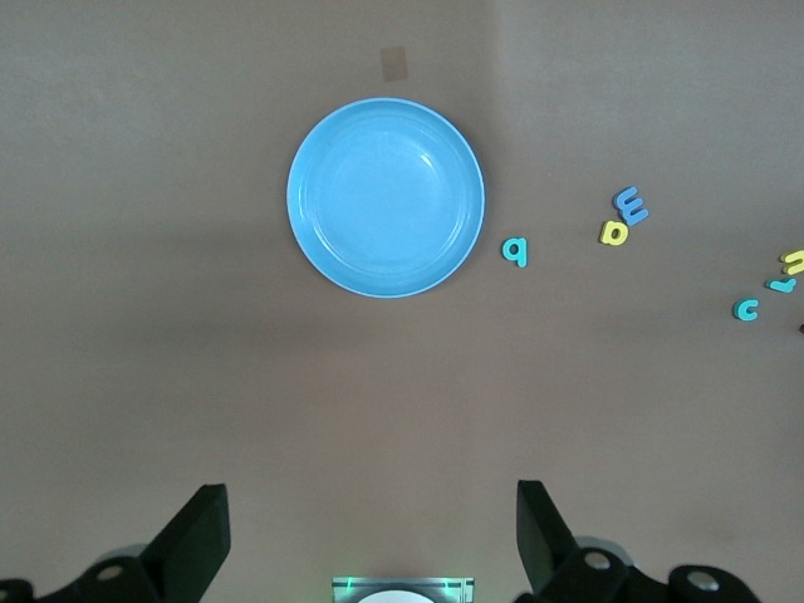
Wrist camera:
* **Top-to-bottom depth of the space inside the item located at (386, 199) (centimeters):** 2.0
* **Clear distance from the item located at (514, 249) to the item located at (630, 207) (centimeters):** 9.6
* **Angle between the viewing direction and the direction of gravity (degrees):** 17
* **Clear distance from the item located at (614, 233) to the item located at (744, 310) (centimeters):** 15.2
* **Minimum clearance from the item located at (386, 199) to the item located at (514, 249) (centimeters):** 3.6
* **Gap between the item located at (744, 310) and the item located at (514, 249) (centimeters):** 24.1
